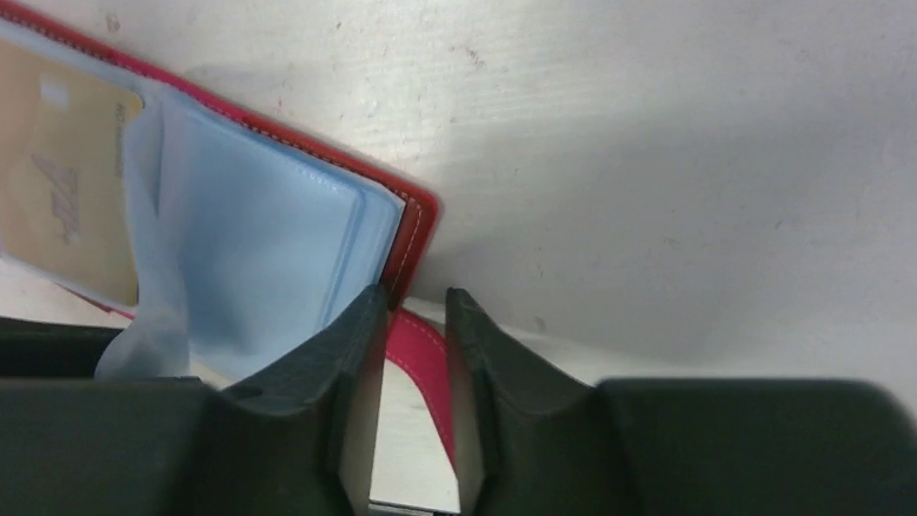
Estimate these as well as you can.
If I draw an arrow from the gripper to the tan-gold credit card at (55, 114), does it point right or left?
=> left
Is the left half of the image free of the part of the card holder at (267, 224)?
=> no
